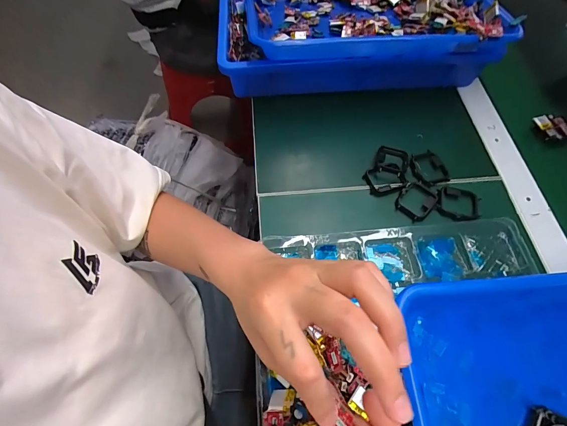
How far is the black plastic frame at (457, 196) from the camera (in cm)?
36.4
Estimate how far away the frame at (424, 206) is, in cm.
36.0
